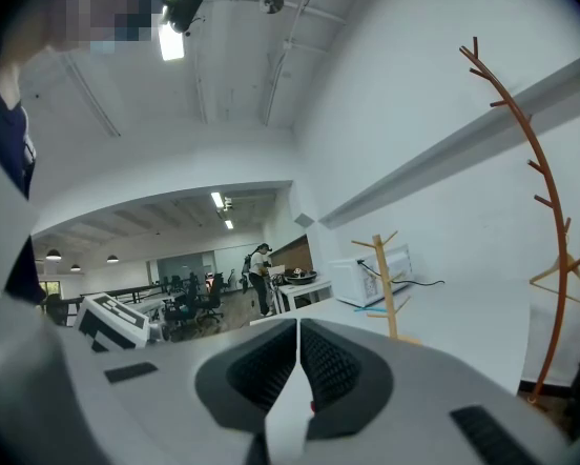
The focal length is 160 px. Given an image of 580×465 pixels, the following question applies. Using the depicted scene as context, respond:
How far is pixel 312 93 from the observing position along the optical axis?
158.6cm

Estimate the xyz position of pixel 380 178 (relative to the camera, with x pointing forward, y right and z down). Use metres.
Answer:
(0.993, 0.639, -0.389)

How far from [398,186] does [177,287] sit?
4.863m

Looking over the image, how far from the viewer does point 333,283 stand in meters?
0.919

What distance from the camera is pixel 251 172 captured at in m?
2.027

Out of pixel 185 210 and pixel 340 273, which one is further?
pixel 185 210

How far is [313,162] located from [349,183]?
2.454ft

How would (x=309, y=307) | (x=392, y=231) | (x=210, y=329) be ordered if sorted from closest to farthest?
(x=309, y=307) → (x=392, y=231) → (x=210, y=329)

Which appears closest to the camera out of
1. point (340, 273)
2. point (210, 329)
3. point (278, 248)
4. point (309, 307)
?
point (340, 273)

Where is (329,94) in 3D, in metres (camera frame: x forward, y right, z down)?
(1.312, 0.391, -1.436)

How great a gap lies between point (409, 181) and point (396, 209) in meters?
0.233

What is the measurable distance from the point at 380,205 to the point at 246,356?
1.403 metres

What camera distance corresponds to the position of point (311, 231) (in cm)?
218.8

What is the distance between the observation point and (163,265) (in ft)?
14.926

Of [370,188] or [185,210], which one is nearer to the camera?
[370,188]

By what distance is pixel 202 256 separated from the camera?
4979 millimetres

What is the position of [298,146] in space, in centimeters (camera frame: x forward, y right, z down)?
(224.1, 12.7, -130.4)

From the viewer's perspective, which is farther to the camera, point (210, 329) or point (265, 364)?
point (210, 329)

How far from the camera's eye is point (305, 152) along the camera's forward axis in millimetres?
2059

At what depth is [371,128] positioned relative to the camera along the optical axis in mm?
969

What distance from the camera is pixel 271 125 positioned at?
7.401 feet

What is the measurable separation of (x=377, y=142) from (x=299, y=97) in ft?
5.122

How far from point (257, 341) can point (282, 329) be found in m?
0.020
